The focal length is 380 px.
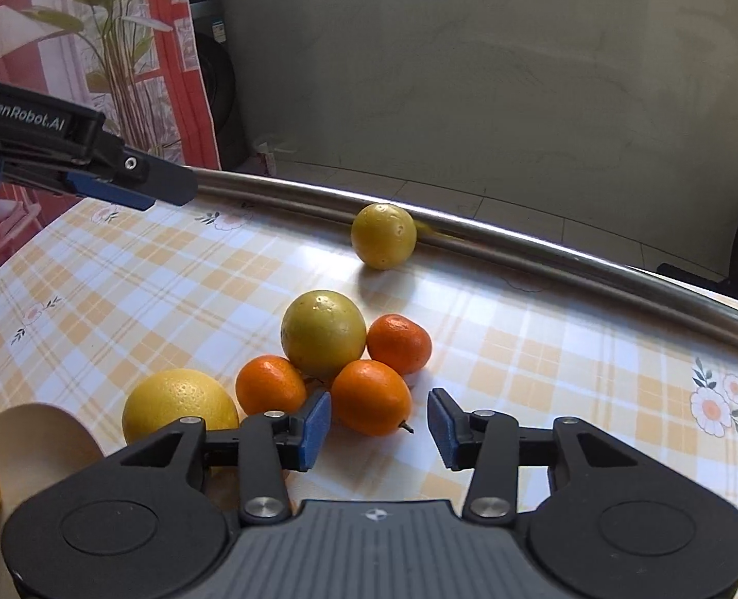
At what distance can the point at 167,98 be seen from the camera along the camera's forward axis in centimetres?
74.6

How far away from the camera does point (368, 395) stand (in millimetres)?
171

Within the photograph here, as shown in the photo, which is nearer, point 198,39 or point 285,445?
point 285,445

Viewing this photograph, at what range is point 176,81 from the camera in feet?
2.445

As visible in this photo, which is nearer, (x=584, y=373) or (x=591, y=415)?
(x=591, y=415)

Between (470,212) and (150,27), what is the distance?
3.617 feet

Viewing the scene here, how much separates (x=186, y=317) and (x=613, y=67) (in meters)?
1.195

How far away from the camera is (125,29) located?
0.570 metres

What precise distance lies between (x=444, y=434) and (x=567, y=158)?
122.7 cm

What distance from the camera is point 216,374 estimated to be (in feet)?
0.722

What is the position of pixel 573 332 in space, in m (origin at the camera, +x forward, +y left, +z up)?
(0.226, -0.133, -0.021)

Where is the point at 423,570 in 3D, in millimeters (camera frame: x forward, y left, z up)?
(42, -7, -37)

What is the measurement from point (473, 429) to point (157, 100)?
0.973 m

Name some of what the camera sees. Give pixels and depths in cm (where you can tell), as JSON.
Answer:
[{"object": "lone yellow fruit", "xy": [384, 235], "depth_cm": 25.8}, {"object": "yellow-green fruit", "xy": [324, 334], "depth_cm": 18.8}, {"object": "red curtain", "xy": [173, 66], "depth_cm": 71.9}, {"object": "pale bowl", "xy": [34, 436]}, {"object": "large lemon", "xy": [179, 406], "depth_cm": 14.6}]

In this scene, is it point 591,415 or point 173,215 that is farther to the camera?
point 173,215

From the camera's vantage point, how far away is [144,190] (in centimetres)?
14.8

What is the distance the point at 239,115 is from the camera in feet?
4.976

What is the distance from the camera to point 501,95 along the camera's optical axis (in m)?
1.032
